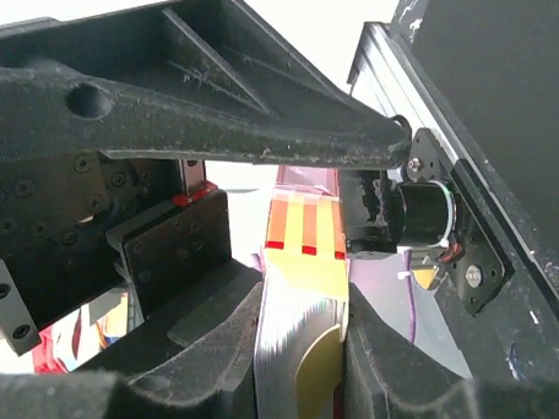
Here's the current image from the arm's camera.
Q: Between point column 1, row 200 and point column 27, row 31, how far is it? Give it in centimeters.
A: Approximately 4.7 cm.
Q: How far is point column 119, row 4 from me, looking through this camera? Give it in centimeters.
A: Approximately 58.1 cm.
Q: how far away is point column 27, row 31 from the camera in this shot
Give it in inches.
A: Approximately 4.7 in.
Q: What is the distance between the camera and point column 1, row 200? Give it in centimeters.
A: Approximately 13.8 cm.
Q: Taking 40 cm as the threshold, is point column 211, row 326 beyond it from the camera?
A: No.
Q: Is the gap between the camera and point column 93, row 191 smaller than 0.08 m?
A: No.
